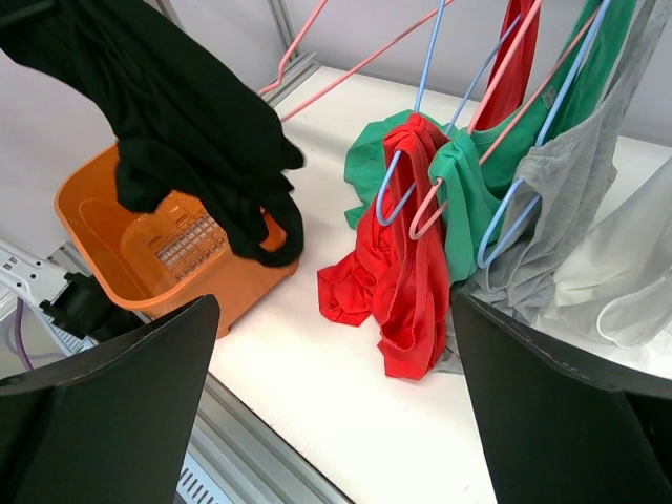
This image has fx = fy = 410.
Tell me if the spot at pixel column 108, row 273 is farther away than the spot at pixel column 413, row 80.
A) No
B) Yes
A
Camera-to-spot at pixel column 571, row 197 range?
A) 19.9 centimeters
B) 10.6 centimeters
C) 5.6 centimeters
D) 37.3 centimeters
D
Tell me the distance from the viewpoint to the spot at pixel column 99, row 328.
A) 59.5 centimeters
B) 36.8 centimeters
A
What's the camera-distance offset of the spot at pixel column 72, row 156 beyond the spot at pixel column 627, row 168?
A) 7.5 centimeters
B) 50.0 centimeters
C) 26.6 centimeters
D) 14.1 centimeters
D
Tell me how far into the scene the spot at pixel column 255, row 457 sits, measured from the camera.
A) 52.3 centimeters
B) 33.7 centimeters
A
